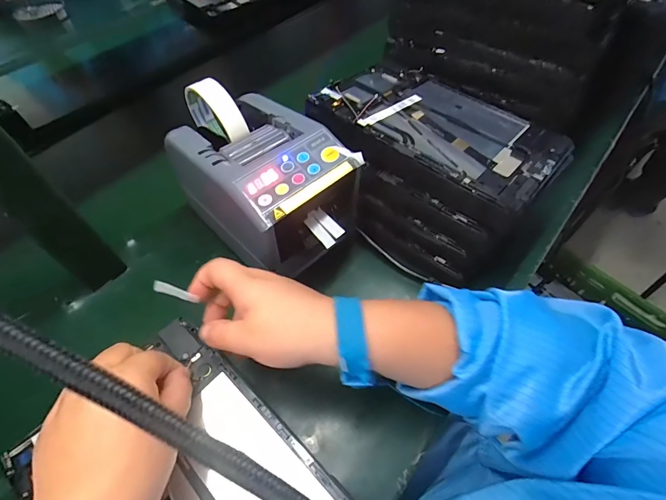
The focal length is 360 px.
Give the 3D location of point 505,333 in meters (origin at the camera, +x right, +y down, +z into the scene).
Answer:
(0.112, 0.054, 0.232)

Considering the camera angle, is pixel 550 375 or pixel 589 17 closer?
pixel 550 375

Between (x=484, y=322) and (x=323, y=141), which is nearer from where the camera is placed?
(x=484, y=322)

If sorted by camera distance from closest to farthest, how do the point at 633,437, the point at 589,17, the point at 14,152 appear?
the point at 633,437, the point at 14,152, the point at 589,17

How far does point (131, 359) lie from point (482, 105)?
416 mm

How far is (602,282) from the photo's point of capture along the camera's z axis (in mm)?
962

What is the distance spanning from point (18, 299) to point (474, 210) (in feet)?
1.891

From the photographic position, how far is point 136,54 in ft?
3.700

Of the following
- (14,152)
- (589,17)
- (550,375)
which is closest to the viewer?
(550,375)

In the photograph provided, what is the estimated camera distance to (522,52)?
40.0 centimetres

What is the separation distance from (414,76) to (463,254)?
228 millimetres

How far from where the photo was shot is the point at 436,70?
461 millimetres

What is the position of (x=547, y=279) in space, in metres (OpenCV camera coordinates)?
(0.659, 0.090, 1.100)

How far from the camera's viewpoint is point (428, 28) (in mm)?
443

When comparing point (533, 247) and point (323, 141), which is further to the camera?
point (533, 247)

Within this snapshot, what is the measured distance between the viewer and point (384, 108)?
379mm

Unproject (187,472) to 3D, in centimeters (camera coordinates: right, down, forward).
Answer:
(-9.7, 14.9, 23.9)

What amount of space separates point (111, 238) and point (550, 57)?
0.530 m

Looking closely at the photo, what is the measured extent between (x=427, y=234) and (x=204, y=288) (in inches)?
8.40

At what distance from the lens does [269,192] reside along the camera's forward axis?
282 millimetres

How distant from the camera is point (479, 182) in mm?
312

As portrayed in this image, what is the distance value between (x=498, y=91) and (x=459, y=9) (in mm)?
103

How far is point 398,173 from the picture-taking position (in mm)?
353
